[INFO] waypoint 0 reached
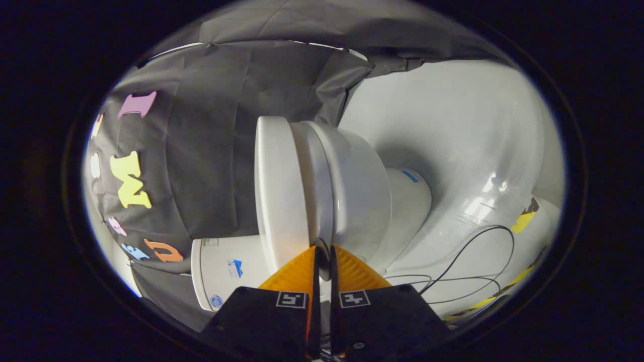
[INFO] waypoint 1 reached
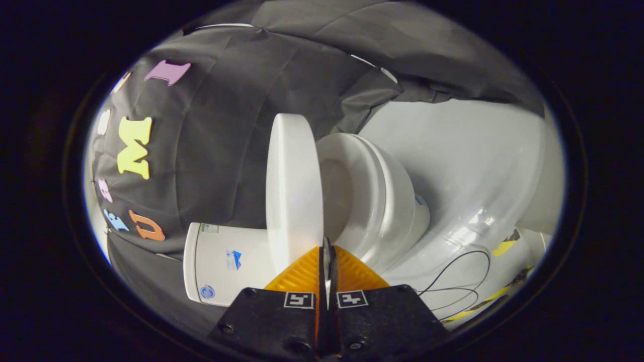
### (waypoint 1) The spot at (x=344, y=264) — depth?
The depth is 107 millimeters.

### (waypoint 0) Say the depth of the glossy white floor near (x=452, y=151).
Somewhere near 387 millimeters.

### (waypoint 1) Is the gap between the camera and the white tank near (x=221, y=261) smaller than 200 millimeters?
no

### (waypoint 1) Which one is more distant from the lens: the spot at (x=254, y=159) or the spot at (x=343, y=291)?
The spot at (x=254, y=159) sits farther back.

